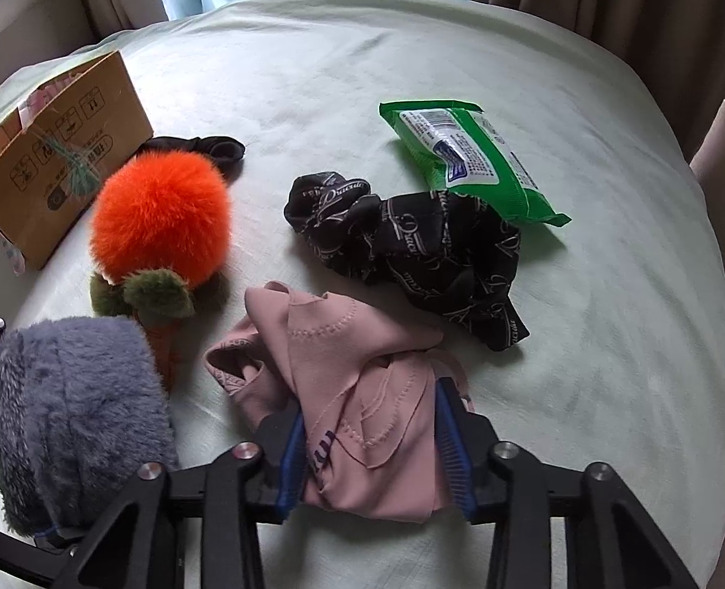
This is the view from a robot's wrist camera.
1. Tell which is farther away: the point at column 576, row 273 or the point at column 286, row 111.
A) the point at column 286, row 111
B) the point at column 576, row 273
A)
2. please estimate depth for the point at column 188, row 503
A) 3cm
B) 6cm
B)
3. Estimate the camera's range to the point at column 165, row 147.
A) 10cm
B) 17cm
B)
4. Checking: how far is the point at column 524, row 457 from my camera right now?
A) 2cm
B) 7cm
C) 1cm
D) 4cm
B)
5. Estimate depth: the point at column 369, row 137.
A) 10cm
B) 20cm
B)
